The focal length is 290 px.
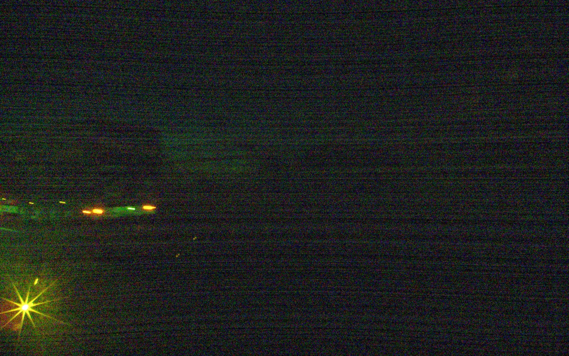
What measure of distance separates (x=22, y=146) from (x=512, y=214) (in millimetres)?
19206

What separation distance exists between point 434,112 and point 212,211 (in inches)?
469

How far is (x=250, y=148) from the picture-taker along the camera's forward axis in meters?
16.2

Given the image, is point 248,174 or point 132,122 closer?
point 132,122

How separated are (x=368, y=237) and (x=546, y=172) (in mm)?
7939

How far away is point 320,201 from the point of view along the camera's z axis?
12807 millimetres

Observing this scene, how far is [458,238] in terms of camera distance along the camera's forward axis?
327 inches

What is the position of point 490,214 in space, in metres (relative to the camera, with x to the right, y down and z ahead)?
(6.83, 0.99, 9.66)

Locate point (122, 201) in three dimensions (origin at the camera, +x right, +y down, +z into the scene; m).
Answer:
(-5.34, 0.56, 9.57)

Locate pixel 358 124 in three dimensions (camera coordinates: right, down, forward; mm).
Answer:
(3273, -2515, 12925)

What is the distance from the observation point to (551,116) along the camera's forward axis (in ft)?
38.9

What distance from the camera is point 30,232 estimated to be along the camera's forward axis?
9816 millimetres

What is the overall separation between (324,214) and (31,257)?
1044 centimetres

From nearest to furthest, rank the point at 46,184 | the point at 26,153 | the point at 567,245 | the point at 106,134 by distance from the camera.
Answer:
the point at 567,245
the point at 106,134
the point at 46,184
the point at 26,153

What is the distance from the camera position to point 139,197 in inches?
396

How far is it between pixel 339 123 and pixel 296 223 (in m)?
5.02

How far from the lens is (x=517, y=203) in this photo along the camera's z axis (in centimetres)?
931

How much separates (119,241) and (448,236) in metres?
9.61

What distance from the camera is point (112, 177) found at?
30.7 feet

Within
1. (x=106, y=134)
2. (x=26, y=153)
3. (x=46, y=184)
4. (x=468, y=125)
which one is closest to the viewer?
(x=106, y=134)

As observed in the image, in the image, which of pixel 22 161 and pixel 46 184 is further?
pixel 22 161

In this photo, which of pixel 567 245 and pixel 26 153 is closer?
pixel 567 245

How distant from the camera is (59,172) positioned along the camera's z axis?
11.0m
